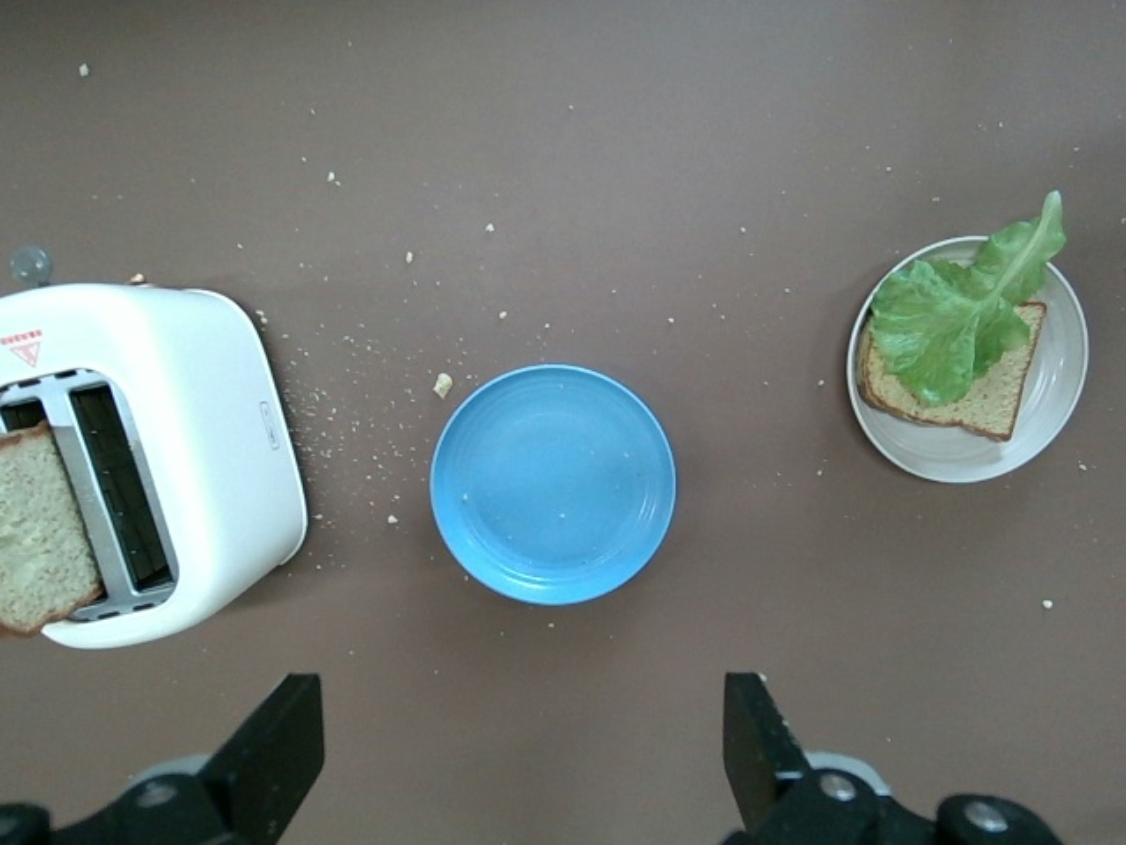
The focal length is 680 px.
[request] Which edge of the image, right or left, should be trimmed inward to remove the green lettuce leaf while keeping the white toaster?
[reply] right
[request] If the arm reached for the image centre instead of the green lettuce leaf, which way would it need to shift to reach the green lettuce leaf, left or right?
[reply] right
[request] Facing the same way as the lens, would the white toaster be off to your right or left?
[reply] left
